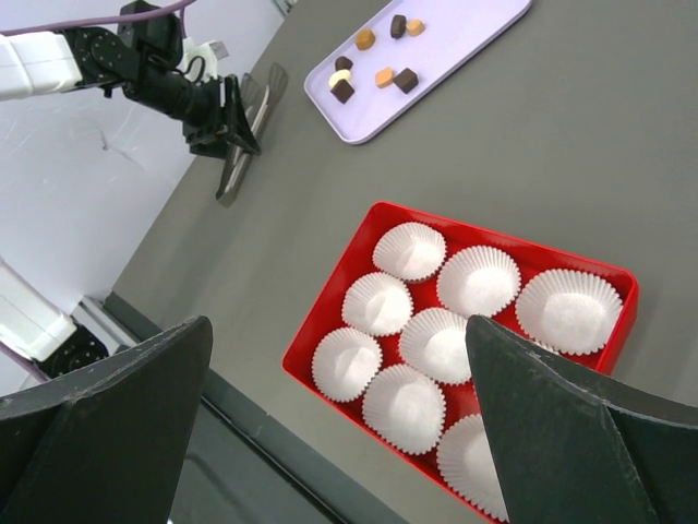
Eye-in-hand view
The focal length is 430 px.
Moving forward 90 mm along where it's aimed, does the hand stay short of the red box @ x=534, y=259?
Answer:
yes
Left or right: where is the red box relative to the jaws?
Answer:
right
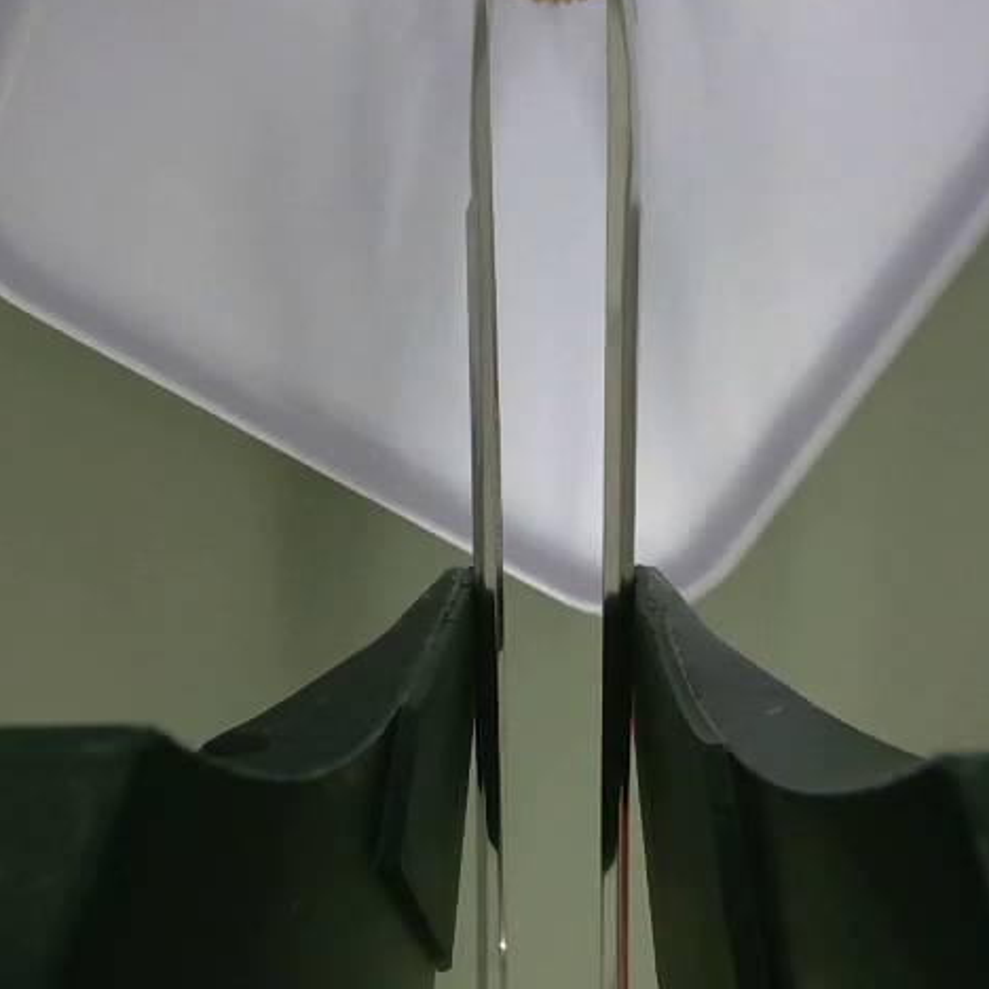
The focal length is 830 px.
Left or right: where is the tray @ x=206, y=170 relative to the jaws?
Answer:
left
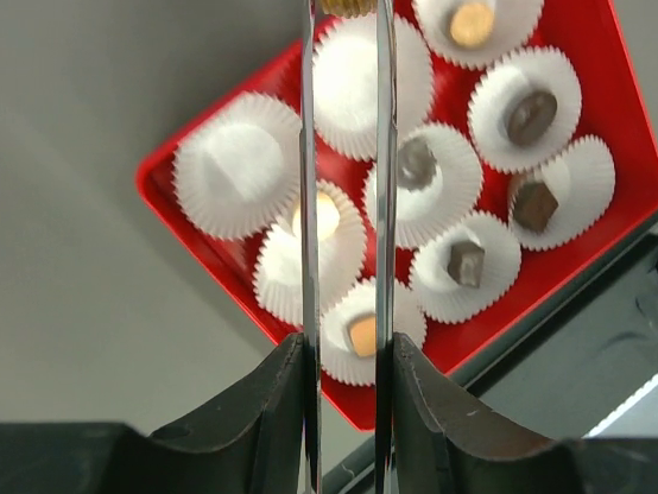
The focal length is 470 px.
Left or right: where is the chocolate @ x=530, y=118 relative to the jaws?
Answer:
right
